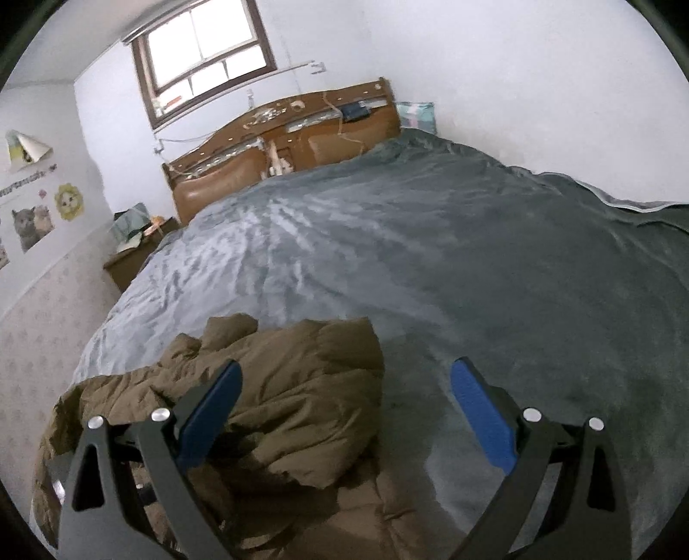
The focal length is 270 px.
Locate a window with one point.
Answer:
[207, 48]

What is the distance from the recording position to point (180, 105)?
1.377 m

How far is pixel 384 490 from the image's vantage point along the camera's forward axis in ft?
0.636

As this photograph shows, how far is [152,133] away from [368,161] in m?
1.713

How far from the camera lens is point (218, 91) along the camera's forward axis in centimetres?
140.0

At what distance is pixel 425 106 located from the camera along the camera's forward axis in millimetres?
1208

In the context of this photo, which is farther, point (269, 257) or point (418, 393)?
point (269, 257)

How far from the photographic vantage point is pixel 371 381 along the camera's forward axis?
25.0 cm

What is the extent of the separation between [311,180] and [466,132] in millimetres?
855

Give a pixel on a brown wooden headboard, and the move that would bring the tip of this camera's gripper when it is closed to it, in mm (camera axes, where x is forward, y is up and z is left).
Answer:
[280, 142], offset (1463, 995, 439)

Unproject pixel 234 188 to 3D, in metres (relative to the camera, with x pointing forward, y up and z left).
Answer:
(1.600, 0.639, 0.744)

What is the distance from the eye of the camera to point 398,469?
220 millimetres

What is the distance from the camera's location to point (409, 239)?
60.1 cm

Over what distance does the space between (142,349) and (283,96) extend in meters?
1.794

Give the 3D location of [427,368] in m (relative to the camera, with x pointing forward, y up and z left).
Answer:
(0.321, -0.111, -0.108)

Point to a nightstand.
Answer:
[140, 250]

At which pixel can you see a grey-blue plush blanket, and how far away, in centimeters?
[431, 259], 51.6 centimeters

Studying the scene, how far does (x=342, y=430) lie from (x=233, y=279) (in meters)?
0.615

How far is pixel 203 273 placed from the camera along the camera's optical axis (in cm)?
82.6

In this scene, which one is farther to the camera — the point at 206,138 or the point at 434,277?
the point at 206,138
